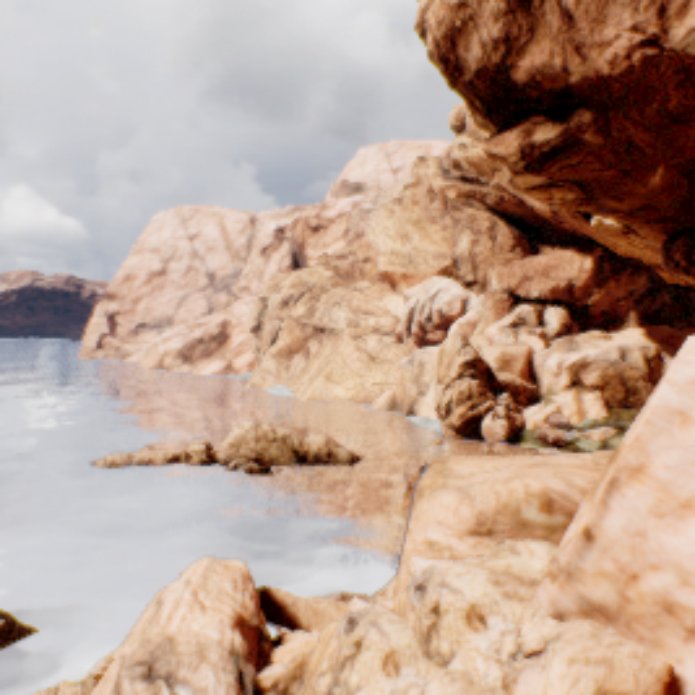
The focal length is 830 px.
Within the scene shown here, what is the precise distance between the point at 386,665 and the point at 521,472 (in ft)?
12.4

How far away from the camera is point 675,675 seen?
898 cm

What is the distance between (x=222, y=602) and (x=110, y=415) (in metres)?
62.5

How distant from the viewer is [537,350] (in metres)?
73.5

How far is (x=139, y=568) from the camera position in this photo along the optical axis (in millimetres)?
31938

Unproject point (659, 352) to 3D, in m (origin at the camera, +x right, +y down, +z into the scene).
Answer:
(25.73, 0.41, 70.61)

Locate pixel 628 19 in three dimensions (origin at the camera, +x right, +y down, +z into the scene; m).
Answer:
(11.31, -13.31, 34.41)

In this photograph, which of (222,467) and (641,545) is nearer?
(641,545)

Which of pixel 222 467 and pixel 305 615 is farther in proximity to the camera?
pixel 222 467

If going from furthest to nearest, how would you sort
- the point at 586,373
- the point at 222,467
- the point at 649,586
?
the point at 586,373, the point at 222,467, the point at 649,586

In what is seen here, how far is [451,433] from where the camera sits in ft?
223

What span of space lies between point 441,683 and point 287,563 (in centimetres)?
2406

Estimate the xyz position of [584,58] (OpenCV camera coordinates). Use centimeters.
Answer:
(1008, -1242, 3635)

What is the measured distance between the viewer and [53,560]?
32373 mm

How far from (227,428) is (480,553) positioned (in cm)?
5681

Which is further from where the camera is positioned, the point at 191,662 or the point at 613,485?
the point at 191,662

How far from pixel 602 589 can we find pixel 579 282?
231 ft

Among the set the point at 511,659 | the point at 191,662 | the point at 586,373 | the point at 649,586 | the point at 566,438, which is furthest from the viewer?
the point at 586,373

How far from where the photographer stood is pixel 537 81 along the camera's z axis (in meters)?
38.6

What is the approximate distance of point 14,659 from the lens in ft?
77.0

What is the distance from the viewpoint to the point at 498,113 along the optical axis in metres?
43.2

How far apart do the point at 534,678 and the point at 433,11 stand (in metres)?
38.0

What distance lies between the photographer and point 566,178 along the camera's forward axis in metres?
41.4
